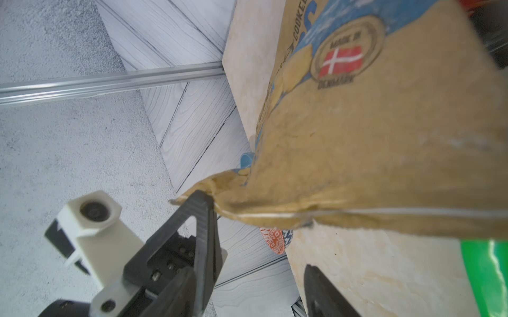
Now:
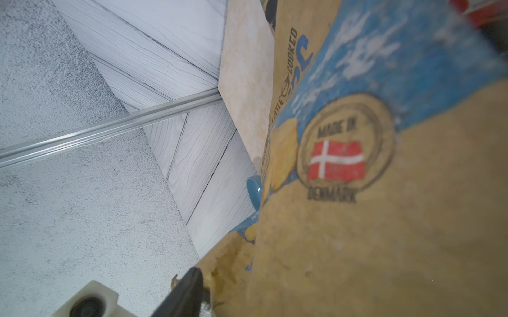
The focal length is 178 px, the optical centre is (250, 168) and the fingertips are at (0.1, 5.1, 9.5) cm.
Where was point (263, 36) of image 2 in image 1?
[277, 7]
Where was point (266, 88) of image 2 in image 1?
[274, 61]
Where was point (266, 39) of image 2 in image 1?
[279, 11]
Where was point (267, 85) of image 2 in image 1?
[275, 59]
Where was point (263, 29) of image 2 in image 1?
[278, 1]
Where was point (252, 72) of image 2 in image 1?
[261, 45]
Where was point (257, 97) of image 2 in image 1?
[262, 72]
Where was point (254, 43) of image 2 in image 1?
[267, 14]
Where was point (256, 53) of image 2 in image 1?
[267, 25]
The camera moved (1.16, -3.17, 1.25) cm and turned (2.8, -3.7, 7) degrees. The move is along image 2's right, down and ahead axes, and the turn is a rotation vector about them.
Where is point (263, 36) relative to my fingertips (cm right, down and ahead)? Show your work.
Same point in image 1: (277, 7)
Lens distortion: small, but non-square pixels can throw off triangulation
Depth by eye ≈ 22.7 cm
Right of the camera ≈ 1.7 cm
Down from the camera ≈ -15.8 cm
From the fingertips = (right, down, depth) - fingertips = (1.7, -15.8, 22.7) - (0.1, 5.1, 9.5) = (1.6, -20.9, 13.2) cm
Between the fingers? no
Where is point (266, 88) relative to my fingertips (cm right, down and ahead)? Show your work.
Same point in image 1: (274, 61)
Lens distortion: small, but non-square pixels can throw off triangulation
Depth by eye ≈ 27.0 cm
Right of the camera ≈ 2.5 cm
Down from the camera ≈ -11.4 cm
From the fingertips = (right, down, depth) - fingertips = (2.5, -11.4, 27.0) - (0.1, 5.1, 9.5) = (2.4, -16.5, 17.5) cm
Between the fingers? no
